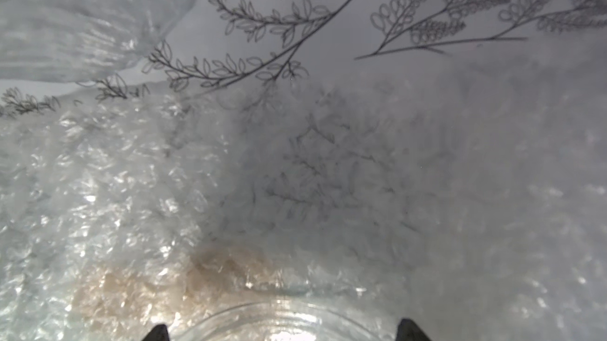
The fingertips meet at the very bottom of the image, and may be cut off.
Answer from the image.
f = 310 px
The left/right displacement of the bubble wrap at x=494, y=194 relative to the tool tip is 65 millimeters to the right.
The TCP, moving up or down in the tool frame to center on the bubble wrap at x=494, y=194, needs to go 36 millimeters up.
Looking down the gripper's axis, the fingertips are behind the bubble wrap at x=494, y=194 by 19 millimeters.
